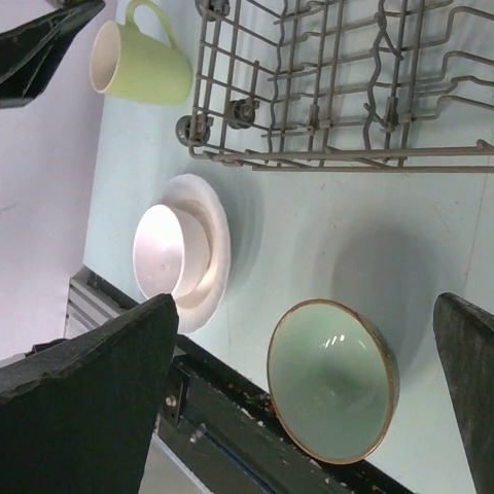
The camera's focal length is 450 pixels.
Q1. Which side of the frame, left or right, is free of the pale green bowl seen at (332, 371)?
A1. Left

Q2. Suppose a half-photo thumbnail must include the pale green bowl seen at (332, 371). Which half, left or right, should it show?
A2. Right

